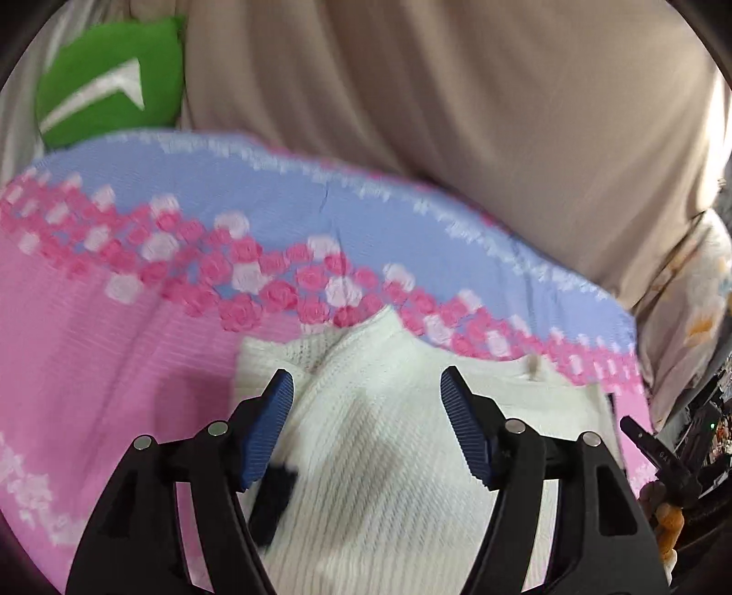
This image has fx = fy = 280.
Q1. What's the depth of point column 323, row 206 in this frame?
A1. It's 341 millimeters away.

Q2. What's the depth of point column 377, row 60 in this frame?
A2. It's 306 millimeters away.

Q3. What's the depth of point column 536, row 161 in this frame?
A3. It's 374 millimeters away.

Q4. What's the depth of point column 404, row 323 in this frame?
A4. It's 288 millimeters away.

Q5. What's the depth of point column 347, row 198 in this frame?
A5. It's 360 millimeters away.

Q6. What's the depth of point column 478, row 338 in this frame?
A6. It's 316 millimeters away.

